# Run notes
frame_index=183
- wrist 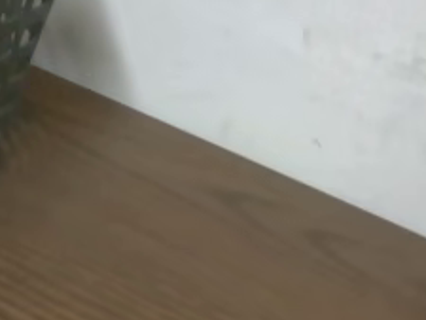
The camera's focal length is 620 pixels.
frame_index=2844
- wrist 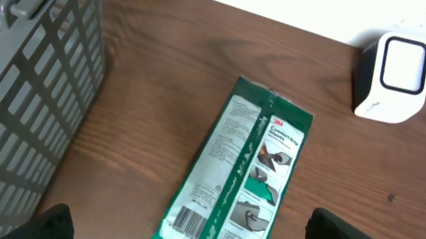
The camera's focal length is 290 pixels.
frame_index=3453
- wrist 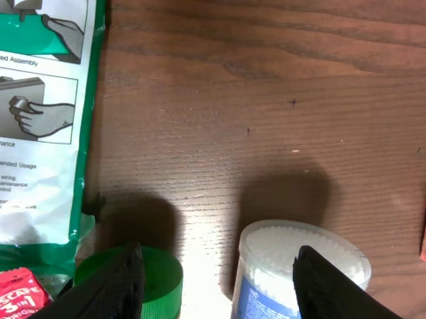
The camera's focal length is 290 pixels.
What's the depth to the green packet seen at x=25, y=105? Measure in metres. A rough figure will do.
0.17 m

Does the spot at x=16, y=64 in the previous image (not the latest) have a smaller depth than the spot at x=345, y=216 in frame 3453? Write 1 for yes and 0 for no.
1

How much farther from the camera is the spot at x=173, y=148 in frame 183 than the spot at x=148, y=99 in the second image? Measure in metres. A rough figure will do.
0.14 m

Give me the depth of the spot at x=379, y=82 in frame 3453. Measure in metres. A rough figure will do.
0.20 m

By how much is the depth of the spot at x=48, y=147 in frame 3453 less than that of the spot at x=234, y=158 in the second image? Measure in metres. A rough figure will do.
0.25 m

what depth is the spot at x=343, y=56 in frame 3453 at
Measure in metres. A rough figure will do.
0.20 m

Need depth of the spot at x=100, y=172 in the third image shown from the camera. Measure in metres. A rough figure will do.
0.20 m

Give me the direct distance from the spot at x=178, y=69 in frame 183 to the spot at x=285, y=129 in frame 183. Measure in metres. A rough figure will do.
0.12 m

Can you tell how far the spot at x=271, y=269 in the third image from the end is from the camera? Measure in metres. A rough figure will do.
0.47 m

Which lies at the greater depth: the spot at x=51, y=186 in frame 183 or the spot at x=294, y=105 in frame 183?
the spot at x=294, y=105 in frame 183

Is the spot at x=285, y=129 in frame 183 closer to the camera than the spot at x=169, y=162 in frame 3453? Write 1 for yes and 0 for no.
0

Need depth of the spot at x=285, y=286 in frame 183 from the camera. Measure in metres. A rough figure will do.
0.45 m

